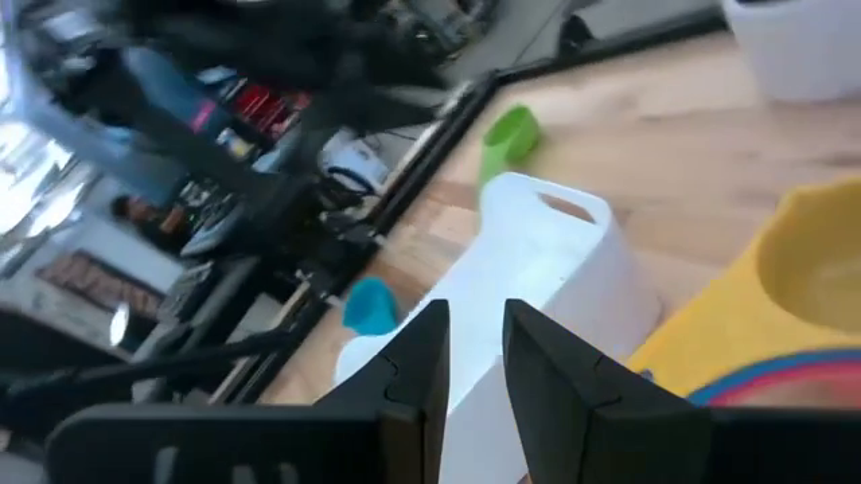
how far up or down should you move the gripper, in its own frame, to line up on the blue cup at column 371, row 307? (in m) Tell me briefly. You'd move 0.175 m down.
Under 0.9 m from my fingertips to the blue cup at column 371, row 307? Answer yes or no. yes
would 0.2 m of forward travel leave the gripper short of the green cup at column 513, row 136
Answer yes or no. yes
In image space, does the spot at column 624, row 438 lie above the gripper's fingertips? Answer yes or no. No.
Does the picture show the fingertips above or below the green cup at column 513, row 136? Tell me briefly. The fingertips appear below the green cup at column 513, row 136 in the picture.
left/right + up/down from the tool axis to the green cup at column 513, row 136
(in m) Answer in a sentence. In the plane perpendicular to the gripper's axis, the tool must move to align with the green cup at column 513, row 136 by 0.073 m to the right and 0.003 m up.
